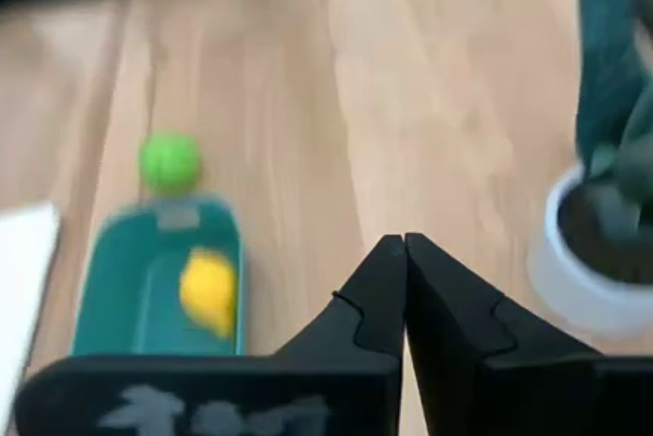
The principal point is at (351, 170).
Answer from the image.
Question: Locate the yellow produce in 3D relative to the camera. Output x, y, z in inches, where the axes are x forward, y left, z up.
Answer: [13.1, 3.9, -3.1]

